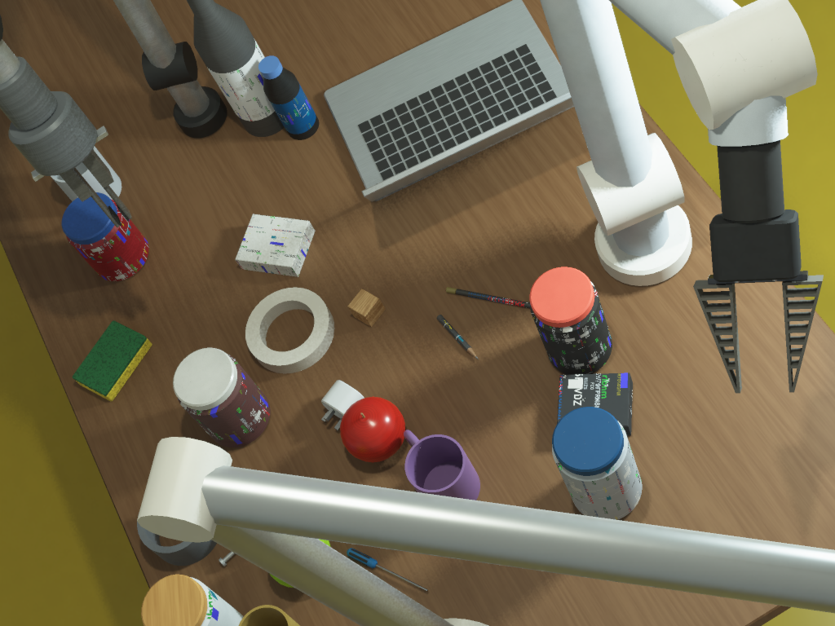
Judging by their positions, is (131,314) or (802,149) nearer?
(131,314)

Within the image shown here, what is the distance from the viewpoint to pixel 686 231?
1.748 meters

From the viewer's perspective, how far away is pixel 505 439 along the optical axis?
5.627ft

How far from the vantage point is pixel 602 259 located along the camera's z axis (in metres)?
1.765

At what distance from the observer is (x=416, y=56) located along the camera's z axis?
2.027 metres

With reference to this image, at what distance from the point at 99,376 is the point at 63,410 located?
0.896m

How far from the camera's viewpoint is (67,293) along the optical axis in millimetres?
2002

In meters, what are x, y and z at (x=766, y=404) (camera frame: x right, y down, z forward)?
(0.408, 0.107, 1.650)

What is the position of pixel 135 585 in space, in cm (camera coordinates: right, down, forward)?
(-50.2, 48.6, 251.5)

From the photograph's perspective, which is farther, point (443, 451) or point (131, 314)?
point (131, 314)

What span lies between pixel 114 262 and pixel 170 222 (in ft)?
0.376

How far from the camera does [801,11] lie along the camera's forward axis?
273.4 centimetres

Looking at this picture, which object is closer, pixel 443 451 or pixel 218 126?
pixel 443 451

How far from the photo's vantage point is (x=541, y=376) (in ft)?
5.719

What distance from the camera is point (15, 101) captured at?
1522 millimetres

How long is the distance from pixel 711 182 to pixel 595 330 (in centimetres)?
104.3

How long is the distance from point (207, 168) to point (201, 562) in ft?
1.969
